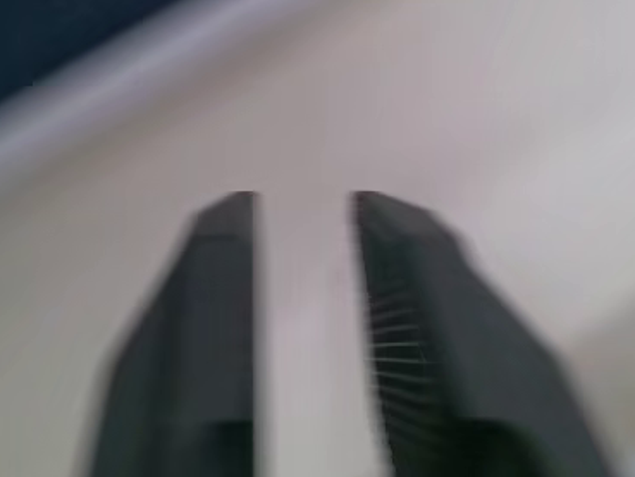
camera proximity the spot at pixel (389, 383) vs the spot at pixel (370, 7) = The spot at pixel (389, 383)
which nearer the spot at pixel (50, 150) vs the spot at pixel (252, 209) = The spot at pixel (252, 209)
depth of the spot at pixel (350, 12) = 15.4 centimeters
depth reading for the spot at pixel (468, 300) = 7.2 centimeters
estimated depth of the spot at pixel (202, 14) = 13.8 centimeters
